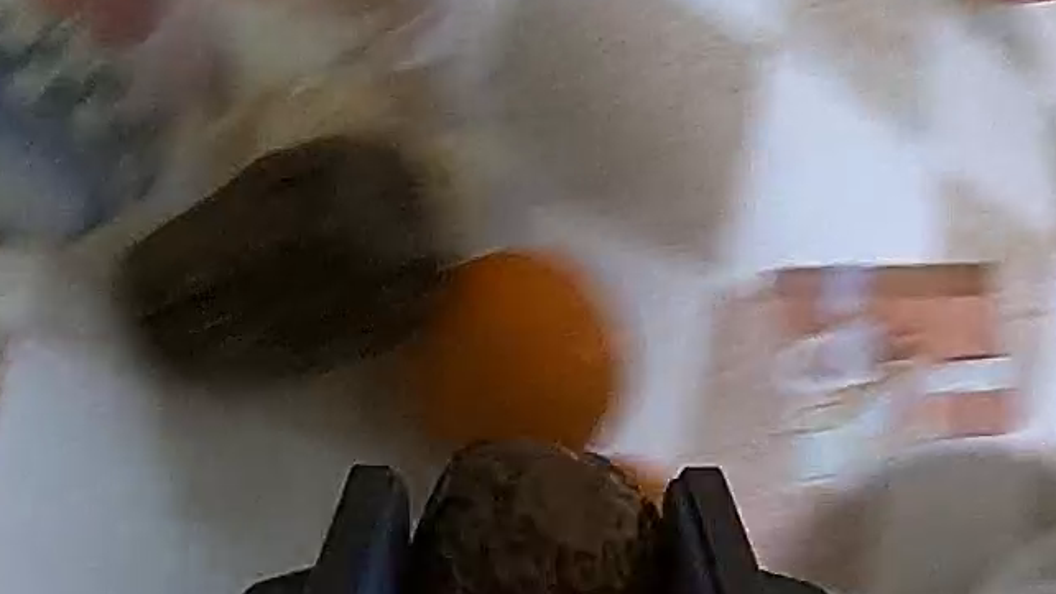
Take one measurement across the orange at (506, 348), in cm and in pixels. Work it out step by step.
Physical size ≈ 3.4 cm
Endpoints: (417, 347), (619, 350)
Apparent size = √((619 - 417)² + (350 - 347)²) = 202 px
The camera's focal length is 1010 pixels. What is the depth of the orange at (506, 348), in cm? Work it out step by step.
Distance from the camera = focal length × physical size / apparent size = 1010 × 3.4 / 202 = 17.0 cm
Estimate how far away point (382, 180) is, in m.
0.157
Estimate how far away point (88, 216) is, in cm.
16.0
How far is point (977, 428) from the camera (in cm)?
25.8
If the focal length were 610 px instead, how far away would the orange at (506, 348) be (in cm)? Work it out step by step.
Distance from the camera = focal length × physical size / apparent size = 610 × 3.4 / 202 = 10.3 cm
